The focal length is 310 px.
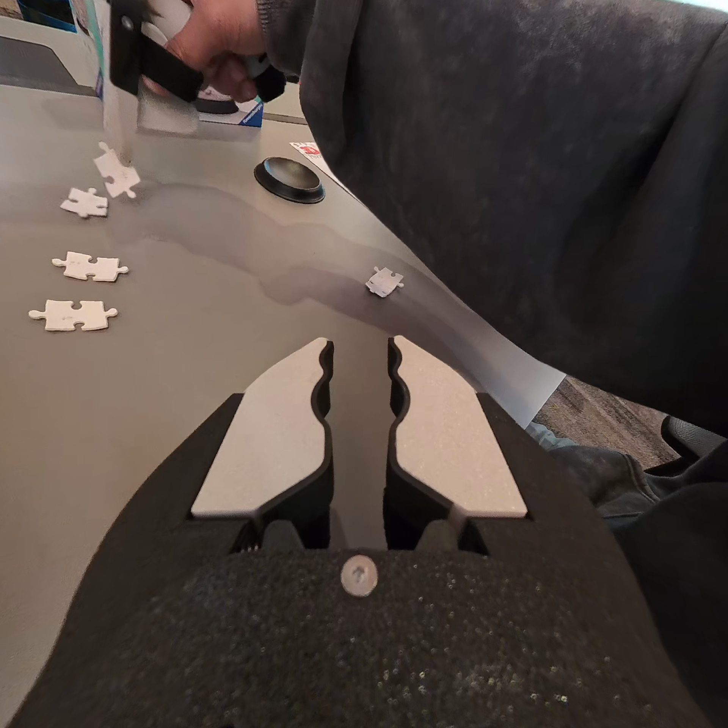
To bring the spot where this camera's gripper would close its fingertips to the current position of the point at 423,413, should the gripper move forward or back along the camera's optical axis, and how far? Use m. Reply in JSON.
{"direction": "back", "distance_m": 0.057}

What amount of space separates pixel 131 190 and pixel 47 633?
330mm

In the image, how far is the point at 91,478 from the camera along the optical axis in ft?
0.52

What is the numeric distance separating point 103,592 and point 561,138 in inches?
9.75

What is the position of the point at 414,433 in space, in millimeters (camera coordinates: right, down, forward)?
(13, 18, 80)

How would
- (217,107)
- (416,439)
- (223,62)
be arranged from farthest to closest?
(217,107), (223,62), (416,439)

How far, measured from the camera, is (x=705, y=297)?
6.37 inches

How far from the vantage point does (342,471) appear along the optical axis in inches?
8.19

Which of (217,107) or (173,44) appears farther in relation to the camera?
(217,107)

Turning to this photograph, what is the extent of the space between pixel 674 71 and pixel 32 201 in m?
0.42

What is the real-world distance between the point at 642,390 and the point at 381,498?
194 mm

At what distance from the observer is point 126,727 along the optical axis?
0.04m

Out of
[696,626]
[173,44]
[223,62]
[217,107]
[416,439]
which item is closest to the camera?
[416,439]

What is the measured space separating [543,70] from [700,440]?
432mm

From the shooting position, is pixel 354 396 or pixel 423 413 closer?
pixel 423 413

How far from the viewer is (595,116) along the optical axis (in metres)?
0.16

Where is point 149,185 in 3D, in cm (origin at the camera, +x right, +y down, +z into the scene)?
(-21.0, -17.4, 29.9)

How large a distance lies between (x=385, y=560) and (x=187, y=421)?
180mm

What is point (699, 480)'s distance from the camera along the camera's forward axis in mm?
249

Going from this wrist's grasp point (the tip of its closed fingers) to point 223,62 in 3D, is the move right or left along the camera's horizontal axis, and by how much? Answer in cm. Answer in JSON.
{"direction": "left", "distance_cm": 10.7}

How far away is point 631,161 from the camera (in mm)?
162

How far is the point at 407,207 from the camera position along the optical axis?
0.760 feet

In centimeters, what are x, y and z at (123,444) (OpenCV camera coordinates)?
(-13.5, 4.5, 17.1)

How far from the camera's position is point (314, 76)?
0.663 ft

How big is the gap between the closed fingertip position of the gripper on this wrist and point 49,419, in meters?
0.17

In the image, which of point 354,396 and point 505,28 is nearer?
point 505,28

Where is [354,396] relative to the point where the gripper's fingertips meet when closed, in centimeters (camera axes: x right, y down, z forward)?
(-0.6, 3.6, 10.4)
